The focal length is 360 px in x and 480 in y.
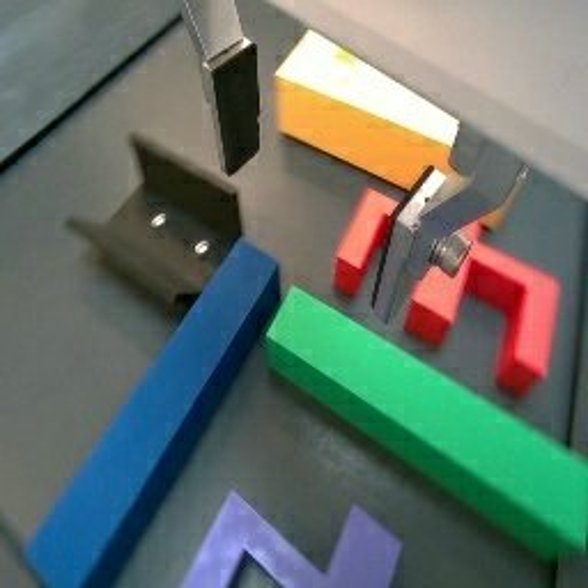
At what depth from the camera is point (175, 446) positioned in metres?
0.223

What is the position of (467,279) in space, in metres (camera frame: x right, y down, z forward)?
(0.149, -0.009, 0.295)

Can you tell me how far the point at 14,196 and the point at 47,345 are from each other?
154 millimetres

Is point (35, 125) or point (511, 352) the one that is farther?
point (35, 125)

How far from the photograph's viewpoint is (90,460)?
0.209 metres

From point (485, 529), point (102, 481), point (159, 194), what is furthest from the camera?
point (159, 194)

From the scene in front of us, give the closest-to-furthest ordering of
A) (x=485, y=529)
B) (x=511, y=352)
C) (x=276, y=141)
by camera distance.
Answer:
(x=485, y=529), (x=511, y=352), (x=276, y=141)

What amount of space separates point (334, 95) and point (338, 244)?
0.108 meters

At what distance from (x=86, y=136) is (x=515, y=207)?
0.457 meters

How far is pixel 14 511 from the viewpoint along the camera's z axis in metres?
0.233

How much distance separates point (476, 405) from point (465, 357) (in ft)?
0.198

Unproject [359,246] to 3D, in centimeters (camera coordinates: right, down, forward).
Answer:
(5.8, -2.8, 28.7)

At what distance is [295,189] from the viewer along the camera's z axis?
35.9cm

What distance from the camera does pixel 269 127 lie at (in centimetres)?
40.2

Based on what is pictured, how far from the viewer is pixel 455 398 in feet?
0.736

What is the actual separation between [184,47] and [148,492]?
0.436m

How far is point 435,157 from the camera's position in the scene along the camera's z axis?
0.318 metres

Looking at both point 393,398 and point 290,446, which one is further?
point 290,446

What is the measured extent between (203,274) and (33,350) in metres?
0.141

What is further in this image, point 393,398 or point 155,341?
point 155,341

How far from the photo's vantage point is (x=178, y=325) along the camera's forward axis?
0.961 ft

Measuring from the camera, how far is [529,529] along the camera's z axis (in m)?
0.207

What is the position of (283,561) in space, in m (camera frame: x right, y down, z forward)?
(-0.002, 0.109, 0.193)
